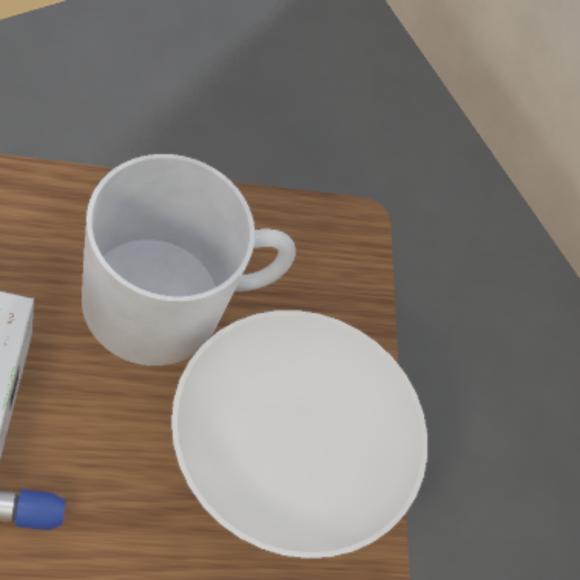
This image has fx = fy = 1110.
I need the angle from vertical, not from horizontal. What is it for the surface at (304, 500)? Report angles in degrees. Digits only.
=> 88
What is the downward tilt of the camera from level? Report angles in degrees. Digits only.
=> 59
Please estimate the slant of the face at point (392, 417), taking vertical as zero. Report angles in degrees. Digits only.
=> 37
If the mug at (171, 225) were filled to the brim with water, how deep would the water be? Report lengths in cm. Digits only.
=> 8.6
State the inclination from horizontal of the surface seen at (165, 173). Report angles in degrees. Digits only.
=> 88
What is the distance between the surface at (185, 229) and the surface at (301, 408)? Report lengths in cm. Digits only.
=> 13.0
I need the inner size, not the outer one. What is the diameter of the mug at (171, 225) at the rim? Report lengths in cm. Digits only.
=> 8.7
